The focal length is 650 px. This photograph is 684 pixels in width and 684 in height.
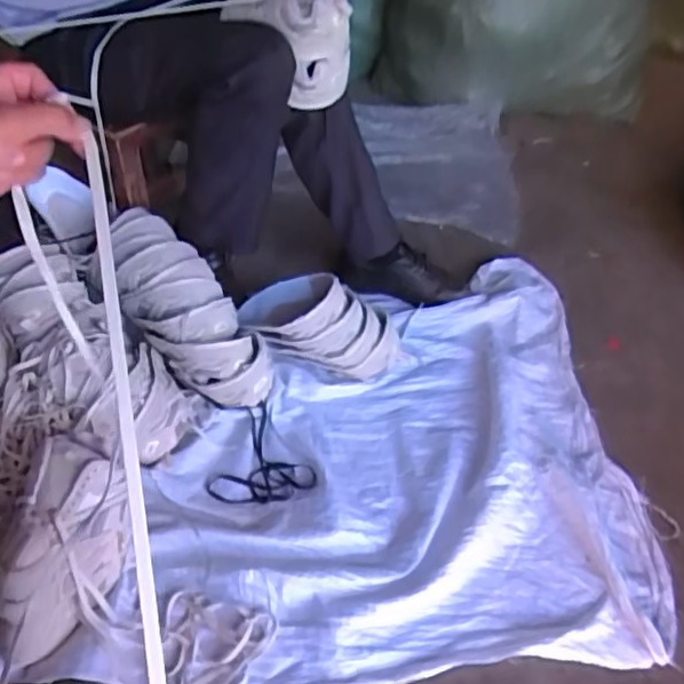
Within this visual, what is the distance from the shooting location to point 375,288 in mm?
1225

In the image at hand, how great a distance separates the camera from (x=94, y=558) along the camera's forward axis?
31.29 inches

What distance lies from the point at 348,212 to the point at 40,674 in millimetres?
792

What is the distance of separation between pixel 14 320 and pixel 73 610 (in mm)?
419

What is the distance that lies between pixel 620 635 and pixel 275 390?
0.595 meters

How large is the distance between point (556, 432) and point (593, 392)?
0.123 m

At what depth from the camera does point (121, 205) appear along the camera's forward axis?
1121mm

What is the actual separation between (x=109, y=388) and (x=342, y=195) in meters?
0.484

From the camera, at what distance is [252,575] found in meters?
0.849

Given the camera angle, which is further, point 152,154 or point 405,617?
point 152,154

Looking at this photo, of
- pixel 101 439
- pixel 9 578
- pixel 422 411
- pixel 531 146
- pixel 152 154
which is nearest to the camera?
pixel 9 578

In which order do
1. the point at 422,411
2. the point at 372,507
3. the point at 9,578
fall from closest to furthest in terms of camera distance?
the point at 9,578
the point at 372,507
the point at 422,411

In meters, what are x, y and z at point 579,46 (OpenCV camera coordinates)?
(0.521, -0.650, 1.417)

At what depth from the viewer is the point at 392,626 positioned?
84.9 centimetres

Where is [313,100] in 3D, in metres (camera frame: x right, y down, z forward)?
(-0.040, -0.343, 0.905)

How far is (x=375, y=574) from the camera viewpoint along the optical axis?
2.926ft

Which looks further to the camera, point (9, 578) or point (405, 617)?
point (405, 617)

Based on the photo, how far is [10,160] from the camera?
39.1 cm

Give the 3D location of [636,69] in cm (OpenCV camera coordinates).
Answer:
(69.0, -64.0, 151.7)

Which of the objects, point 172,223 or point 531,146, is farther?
point 531,146

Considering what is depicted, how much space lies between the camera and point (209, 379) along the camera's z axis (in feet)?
3.301

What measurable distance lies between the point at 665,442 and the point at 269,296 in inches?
27.38

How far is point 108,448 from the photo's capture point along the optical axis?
0.811 metres
